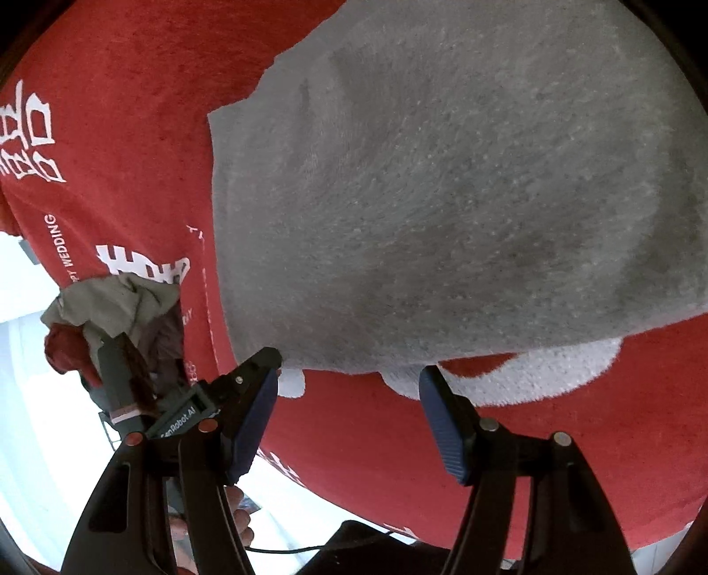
Weighing pixel (375, 404) against pixel (339, 458) for camera distance, the nearer is pixel (375, 404).
From the viewpoint of this photo, pixel (345, 461) is 8.2 inches away.
The distance of pixel (207, 282) from pixel (339, 458) is about 16.0 inches.
